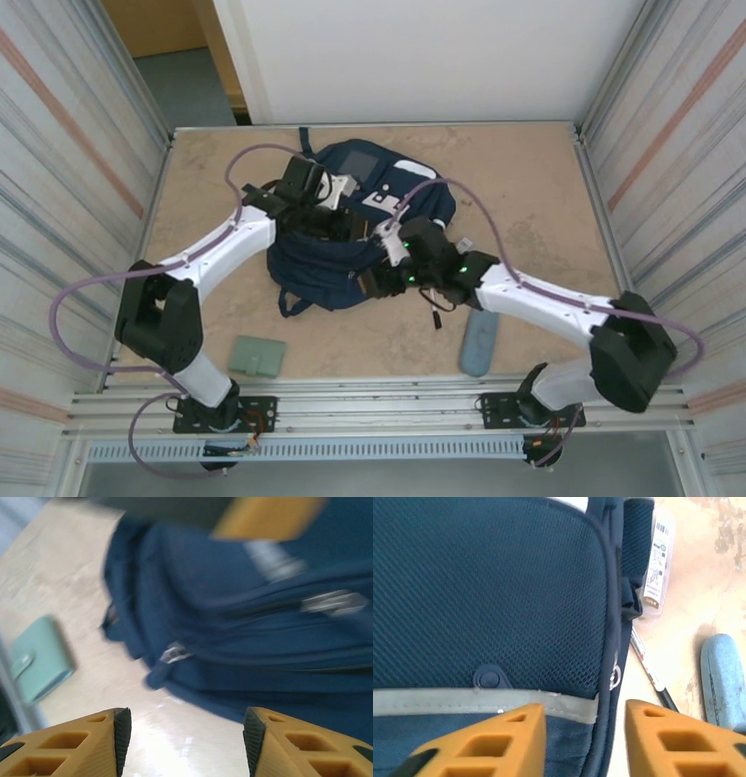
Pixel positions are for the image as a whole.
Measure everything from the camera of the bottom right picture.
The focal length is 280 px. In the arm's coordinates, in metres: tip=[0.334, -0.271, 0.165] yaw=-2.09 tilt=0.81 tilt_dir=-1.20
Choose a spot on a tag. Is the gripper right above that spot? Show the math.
Tag: pixel (659, 562)
Where the gripper would land: (477, 677)
Offset right in the image ≈ 0.181 m
Offset up in the image ≈ 0.118 m
Image right, in the arm's axes = (cos(yaw), sin(yaw)) = (cos(-2.09), sin(-2.09)) = (-0.496, -0.868)
Image up, in the arm's axes = (-sin(yaw), cos(yaw)) = (0.868, -0.496)
Move = offset right · image right + offset up · image up = 0.181 · (-0.496, -0.868) + 0.118 · (0.868, -0.496) = (0.013, -0.216) m
Goal = tip + move = (0.334, -0.271) + (0.013, -0.216) = (0.347, -0.487) m
Length of the move = √(0.013² + (-0.216)²) = 0.216 m
Lined up (within 0.02 m)? 0.216 ≥ 0.02, so no
